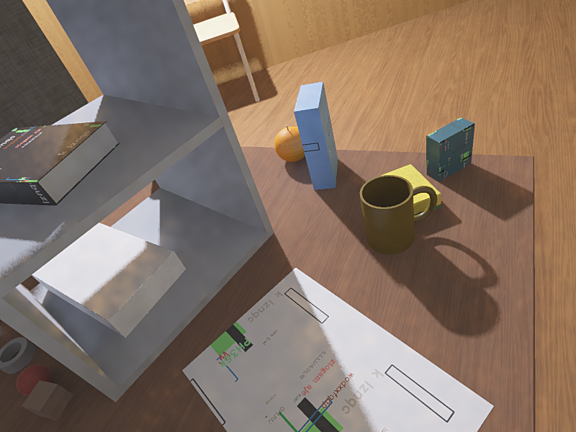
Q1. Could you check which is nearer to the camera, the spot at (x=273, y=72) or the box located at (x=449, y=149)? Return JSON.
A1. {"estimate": "box located at (x=449, y=149)"}

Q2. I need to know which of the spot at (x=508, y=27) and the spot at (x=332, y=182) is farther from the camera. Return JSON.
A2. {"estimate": "spot at (x=508, y=27)"}

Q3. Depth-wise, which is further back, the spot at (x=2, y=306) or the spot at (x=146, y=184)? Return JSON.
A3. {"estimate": "spot at (x=146, y=184)"}

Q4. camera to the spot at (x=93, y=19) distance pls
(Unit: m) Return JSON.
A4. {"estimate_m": 0.519}

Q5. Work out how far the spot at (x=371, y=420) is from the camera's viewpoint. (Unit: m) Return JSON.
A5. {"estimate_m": 0.397}

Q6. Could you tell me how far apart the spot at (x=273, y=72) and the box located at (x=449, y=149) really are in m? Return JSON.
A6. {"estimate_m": 2.403}

